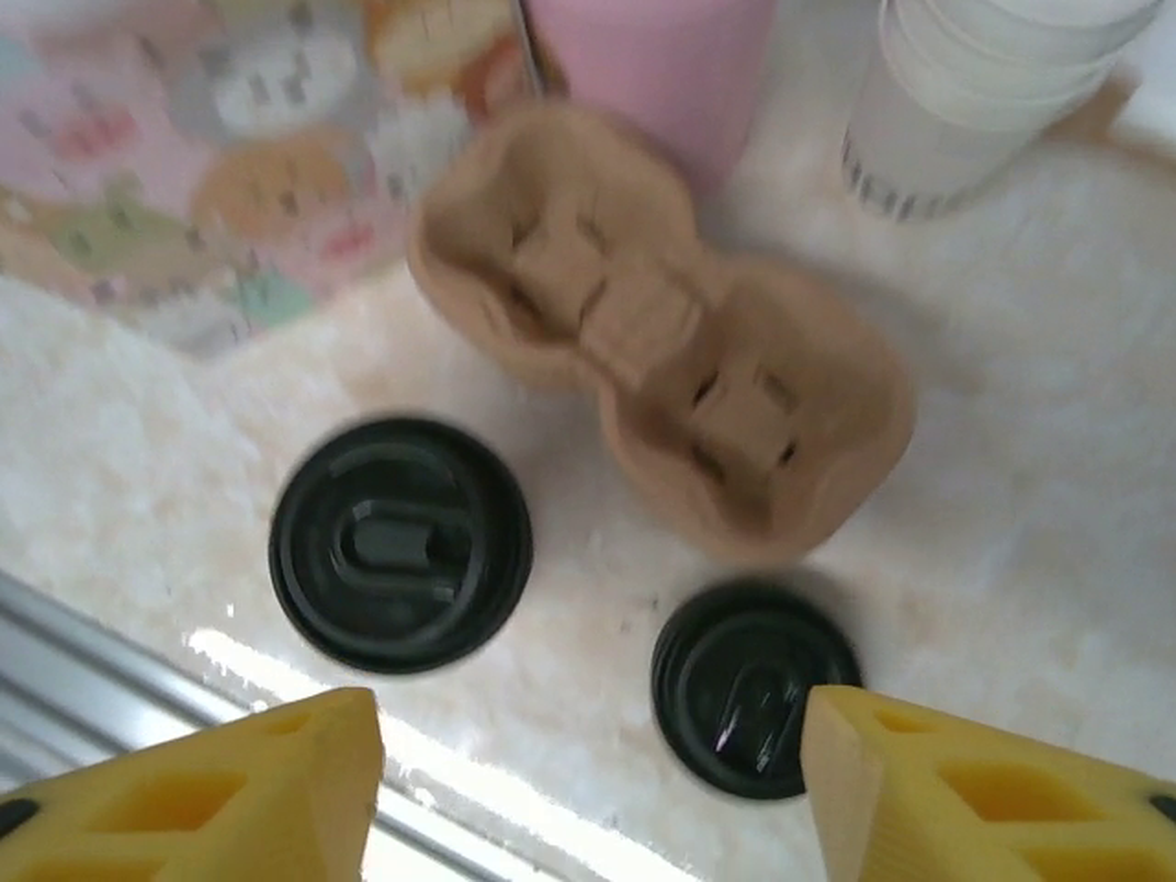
Q1. If the brown cup carrier were knocked directly away from the black lid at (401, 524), would it slide toward the right or left edge of the picture?
A. left
B. right
A1. B

Q2. If the brown cup carrier were nudged slightly to the right from the camera's view, would the brown cup carrier and the black lid end up further apart or closer together?
A. closer together
B. further apart
A2. B

